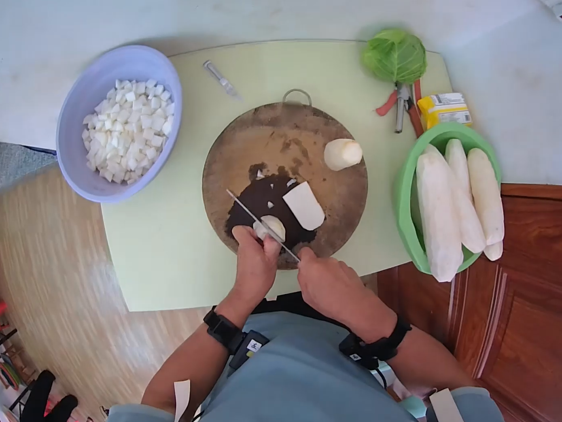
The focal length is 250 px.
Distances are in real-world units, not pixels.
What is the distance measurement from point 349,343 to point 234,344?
0.167 m

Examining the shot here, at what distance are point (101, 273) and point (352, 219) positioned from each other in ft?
4.459

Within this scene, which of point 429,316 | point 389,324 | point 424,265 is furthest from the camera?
point 429,316

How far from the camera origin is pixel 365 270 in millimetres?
545

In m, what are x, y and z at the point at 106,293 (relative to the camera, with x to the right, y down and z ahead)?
(-1.012, 0.479, 1.119)

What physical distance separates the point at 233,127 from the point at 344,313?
37.9 cm

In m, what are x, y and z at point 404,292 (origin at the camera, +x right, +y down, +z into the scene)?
(0.571, 0.389, 1.028)

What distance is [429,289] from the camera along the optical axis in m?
0.813

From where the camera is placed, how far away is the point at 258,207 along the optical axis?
18.96 inches

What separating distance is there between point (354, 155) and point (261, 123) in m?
0.190

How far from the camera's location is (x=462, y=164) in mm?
442

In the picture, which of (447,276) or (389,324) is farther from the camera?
(447,276)

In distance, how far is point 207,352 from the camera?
0.959 ft

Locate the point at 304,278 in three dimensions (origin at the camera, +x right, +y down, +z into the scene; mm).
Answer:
(33, 94, 338)

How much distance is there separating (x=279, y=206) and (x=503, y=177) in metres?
0.562

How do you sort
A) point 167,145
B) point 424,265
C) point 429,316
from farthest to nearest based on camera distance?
point 429,316, point 424,265, point 167,145

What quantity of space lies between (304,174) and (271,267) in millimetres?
201

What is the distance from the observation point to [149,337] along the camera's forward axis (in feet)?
3.891

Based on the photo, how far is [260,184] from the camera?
0.480 m

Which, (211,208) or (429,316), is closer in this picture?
(211,208)

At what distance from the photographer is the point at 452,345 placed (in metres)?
0.661

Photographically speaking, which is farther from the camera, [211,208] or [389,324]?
[211,208]

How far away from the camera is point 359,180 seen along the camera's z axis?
499mm
